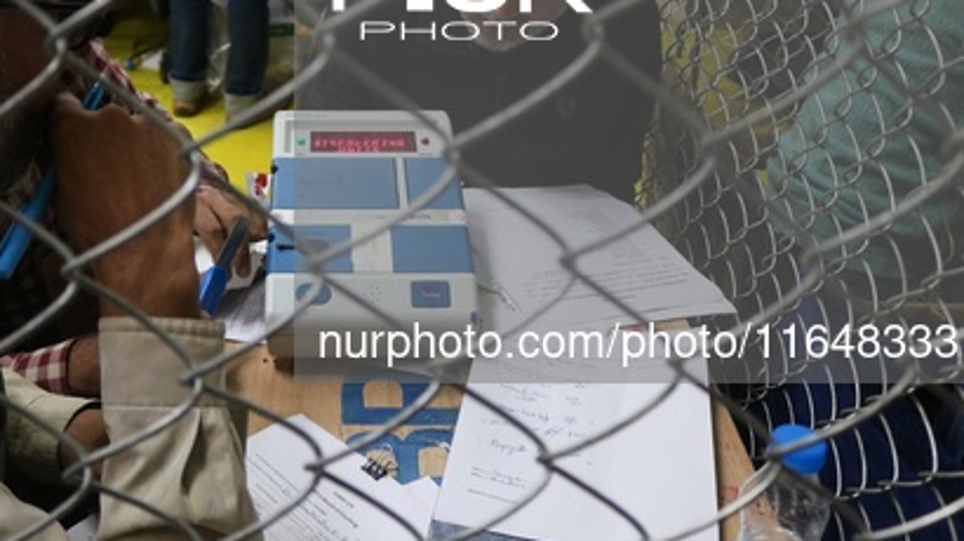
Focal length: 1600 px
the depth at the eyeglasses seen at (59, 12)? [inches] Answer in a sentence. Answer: The distance between the lens and the eyeglasses seen at (59, 12) is 43.0 inches.
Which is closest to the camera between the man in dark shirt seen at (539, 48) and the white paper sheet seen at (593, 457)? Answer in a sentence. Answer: Between the man in dark shirt seen at (539, 48) and the white paper sheet seen at (593, 457), the one more in the foreground is the white paper sheet.
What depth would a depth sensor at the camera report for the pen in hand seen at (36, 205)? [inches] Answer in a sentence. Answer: From the lens, the pen in hand seen at (36, 205) is about 44.8 inches away.
